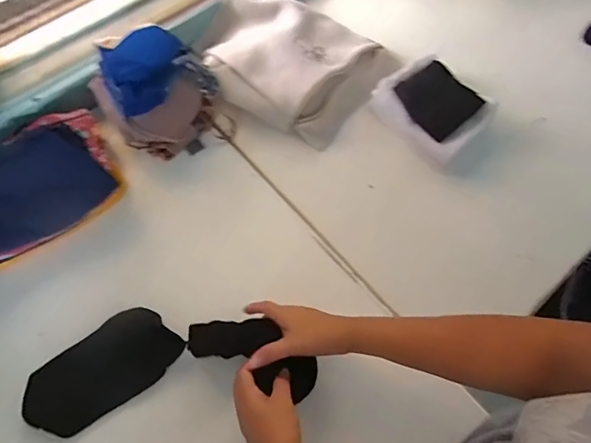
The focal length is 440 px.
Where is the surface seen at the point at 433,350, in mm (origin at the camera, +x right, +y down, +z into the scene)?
(134, 125, 423)

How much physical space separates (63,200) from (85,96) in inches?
6.94

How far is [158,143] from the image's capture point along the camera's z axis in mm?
668

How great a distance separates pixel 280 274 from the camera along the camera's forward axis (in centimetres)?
61.3

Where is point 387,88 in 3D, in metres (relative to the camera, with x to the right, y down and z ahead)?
(0.144, -0.207, 0.680)

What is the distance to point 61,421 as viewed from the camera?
21.05 inches

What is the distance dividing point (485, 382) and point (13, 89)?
72.9 centimetres

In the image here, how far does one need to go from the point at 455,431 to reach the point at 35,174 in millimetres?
653

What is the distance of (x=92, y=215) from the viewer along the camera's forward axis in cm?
61.8

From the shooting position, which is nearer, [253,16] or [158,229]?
[158,229]

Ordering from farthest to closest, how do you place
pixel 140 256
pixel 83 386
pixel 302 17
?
pixel 302 17 > pixel 140 256 > pixel 83 386

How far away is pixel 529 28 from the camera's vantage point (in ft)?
2.71

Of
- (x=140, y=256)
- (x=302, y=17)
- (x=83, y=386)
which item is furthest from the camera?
(x=302, y=17)

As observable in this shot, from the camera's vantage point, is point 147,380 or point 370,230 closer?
point 147,380

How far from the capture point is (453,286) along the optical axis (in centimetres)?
78.7

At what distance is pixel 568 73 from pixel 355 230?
1.597ft

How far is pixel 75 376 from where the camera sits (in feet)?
1.80

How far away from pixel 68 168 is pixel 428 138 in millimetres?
520

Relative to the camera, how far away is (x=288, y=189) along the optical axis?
769mm

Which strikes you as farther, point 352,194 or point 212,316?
point 352,194

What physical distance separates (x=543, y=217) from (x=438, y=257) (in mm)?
179

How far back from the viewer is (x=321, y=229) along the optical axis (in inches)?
31.26

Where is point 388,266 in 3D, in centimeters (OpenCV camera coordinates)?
(17.2, 8.3, 80.2)
